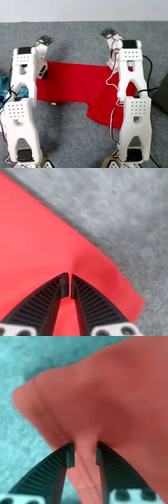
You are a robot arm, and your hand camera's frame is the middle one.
If you stretched a string from pixel (84, 251) straight to the red shirt at pixel (10, 248), how long would it be? (in mm)
About 63 mm
From this vantage point, how far off is pixel (157, 196)? (in mm)
About 140 mm
What depth does the camera see the red shirt at pixel (10, 248) at? (in mm)
About 132 mm
Pixel (164, 238) is how far from the camera? (in mm)
About 151 mm
Pixel (108, 331) closer than 200 mm to the lens?
Yes
